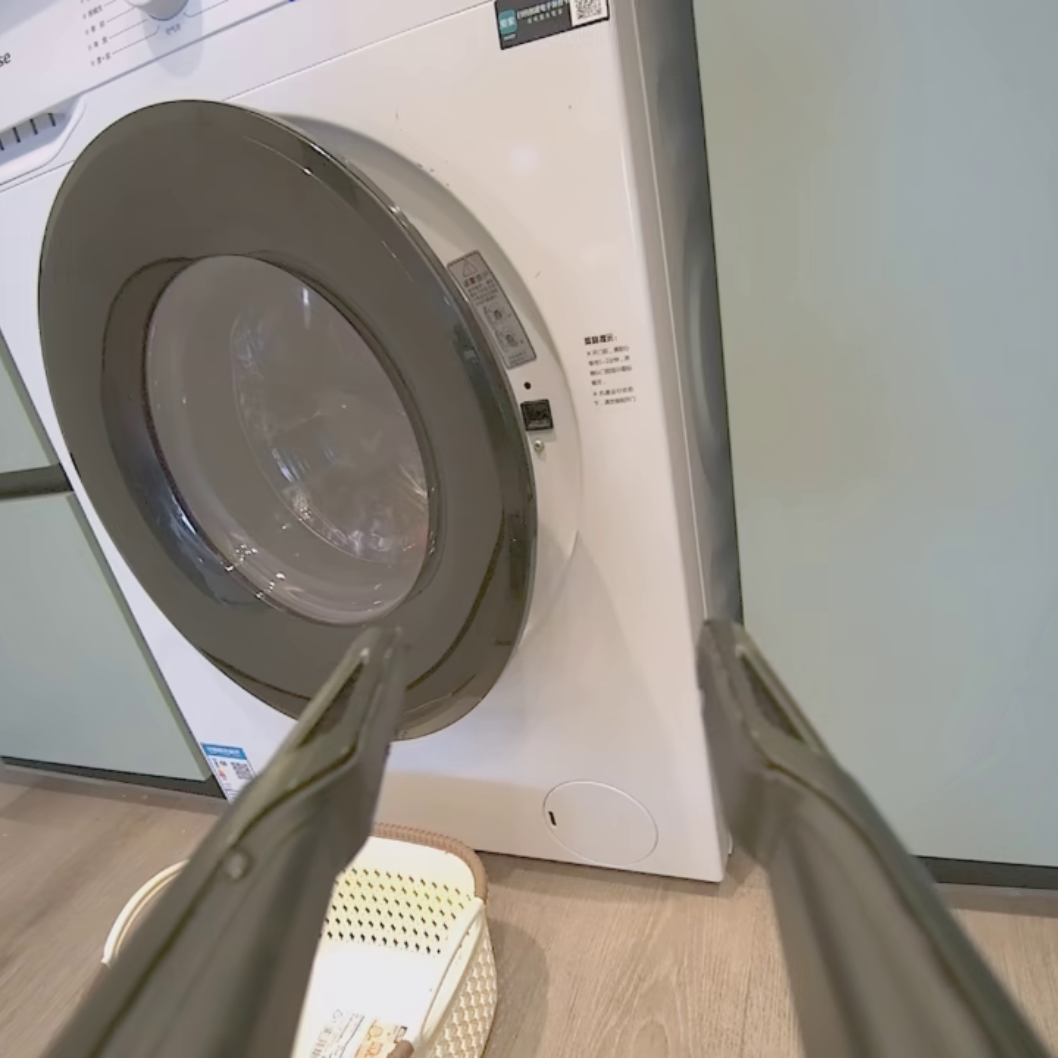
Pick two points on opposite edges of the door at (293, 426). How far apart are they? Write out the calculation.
Physical span ~ 50.3 cm
Opposite edges: (104, 131), (473, 707)
Span in pixels = sqrt((473 - 104)**2 + (707 - 131)**2) = 684 px
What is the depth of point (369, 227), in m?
0.43
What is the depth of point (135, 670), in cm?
83.0
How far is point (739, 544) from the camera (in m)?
0.52
